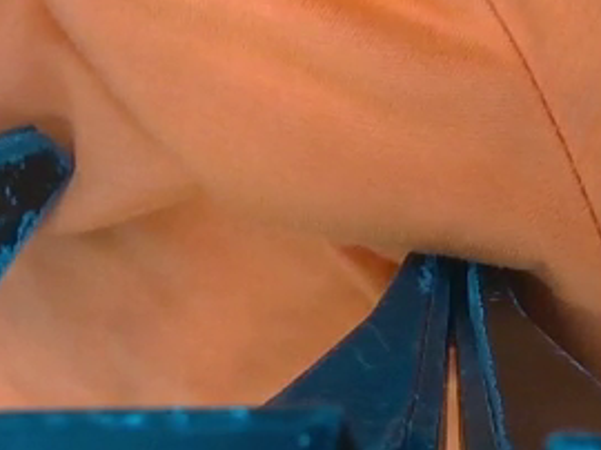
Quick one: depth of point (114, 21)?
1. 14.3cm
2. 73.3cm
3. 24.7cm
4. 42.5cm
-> 1.
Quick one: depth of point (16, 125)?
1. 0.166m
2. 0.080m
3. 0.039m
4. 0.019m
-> 1.
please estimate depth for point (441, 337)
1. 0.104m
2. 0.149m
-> 1.
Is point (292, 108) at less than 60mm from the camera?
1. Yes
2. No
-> 2.
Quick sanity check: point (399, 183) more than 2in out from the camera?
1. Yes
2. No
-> 1.
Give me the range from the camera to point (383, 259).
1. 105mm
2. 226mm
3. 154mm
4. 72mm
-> 3.
